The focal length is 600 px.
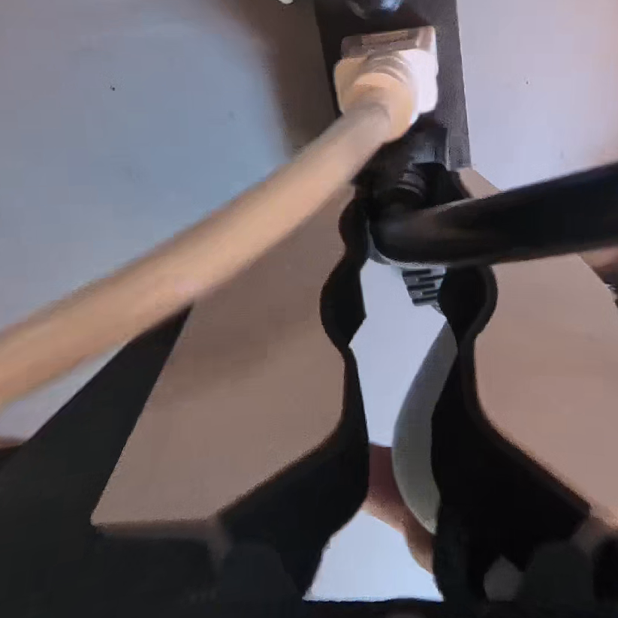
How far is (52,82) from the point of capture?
0.670 ft

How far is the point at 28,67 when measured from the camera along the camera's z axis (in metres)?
0.202

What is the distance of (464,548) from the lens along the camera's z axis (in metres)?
0.107

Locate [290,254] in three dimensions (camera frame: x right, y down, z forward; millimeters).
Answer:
(-2, -10, 102)

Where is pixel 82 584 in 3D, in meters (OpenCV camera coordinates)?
(-0.020, 0.025, 0.066)

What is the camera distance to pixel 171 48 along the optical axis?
0.191 m

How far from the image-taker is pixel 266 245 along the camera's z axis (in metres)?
0.089

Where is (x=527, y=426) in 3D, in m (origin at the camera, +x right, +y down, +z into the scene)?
(0.026, 0.013, 0.071)

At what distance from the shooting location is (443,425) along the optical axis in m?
0.088

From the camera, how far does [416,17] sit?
146 mm

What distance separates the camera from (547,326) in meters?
0.083

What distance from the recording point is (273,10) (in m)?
0.178
